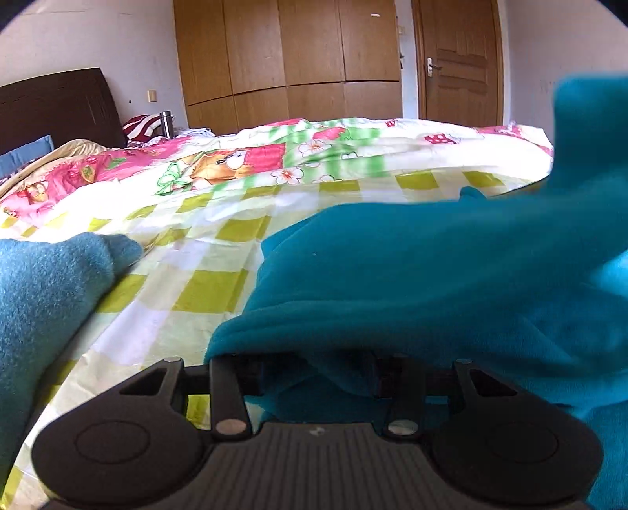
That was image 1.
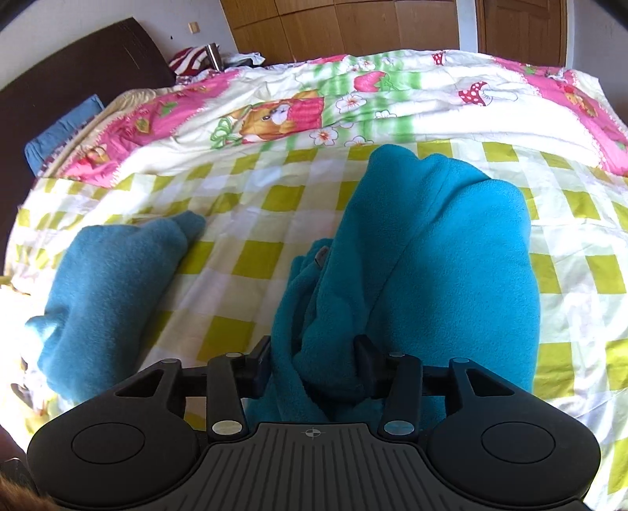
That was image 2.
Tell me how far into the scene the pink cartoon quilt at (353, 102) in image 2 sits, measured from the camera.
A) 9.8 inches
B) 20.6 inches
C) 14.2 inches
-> B
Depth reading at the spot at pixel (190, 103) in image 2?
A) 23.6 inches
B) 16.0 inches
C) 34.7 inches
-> C
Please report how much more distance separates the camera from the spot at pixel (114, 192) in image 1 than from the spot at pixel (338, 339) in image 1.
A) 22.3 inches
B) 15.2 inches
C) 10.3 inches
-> B
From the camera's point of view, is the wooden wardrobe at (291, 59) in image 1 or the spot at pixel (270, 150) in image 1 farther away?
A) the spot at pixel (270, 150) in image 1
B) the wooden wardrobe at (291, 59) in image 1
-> B
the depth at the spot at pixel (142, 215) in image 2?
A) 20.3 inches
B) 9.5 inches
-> A
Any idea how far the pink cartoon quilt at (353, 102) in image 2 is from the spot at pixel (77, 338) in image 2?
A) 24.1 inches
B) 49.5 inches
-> A
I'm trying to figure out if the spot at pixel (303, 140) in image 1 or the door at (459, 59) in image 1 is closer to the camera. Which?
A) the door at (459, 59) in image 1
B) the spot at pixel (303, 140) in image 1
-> B
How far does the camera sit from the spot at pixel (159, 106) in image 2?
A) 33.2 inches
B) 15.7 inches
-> A
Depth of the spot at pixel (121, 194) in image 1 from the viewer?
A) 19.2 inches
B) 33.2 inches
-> A
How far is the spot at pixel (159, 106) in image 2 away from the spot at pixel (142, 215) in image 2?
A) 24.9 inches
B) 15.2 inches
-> A
